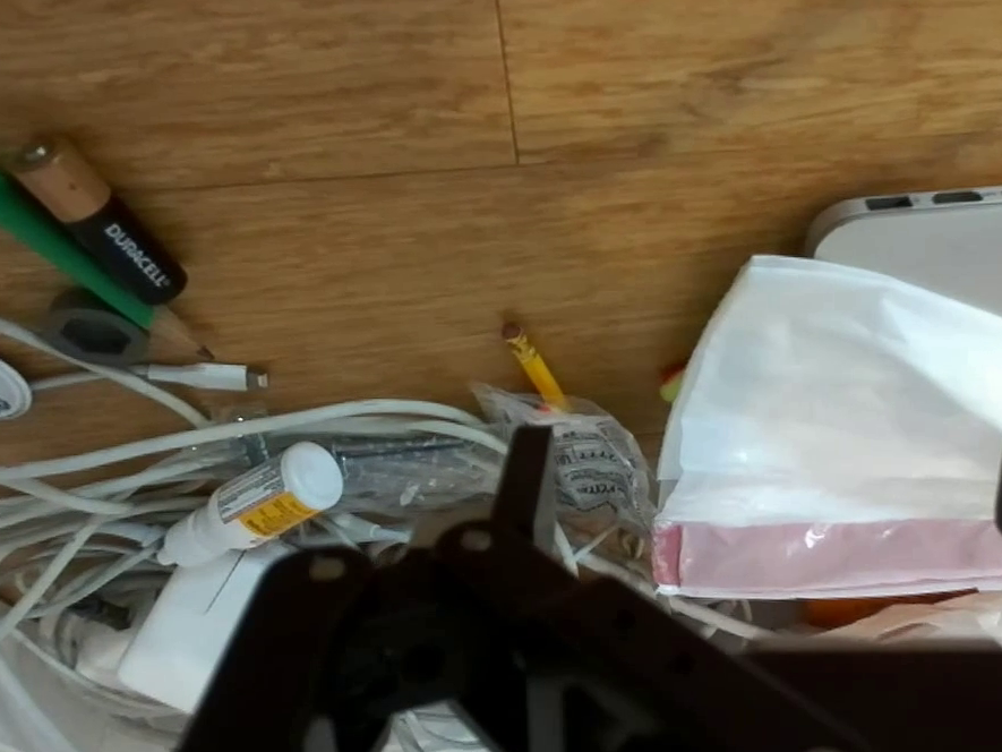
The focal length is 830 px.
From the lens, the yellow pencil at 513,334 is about 26.5 cm away.
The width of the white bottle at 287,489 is 2.3 cm.
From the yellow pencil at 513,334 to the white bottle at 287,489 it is 9.0 cm.
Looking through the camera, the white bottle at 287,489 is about 27.1 cm away.
